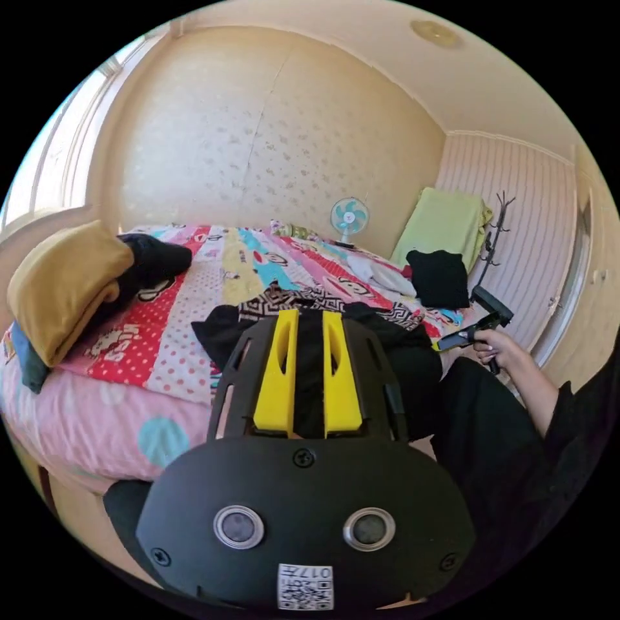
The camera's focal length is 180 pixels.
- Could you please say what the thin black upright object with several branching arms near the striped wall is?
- It looks like a coat rack.
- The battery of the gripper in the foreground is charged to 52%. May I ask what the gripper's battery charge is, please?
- 52%
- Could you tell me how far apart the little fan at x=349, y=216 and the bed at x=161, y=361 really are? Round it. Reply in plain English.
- Taking depth into account, the little fan at x=349, y=216 and the bed at x=161, y=361 are 6 ft apart.
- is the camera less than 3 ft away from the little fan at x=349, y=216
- no
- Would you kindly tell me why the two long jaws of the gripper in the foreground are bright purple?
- The gripper's two long jaws are actually yellow, not purple.
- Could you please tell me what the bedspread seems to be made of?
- The bedspread seems to be made of soft printed fabric.
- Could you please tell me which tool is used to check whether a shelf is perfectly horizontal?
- A spirit level
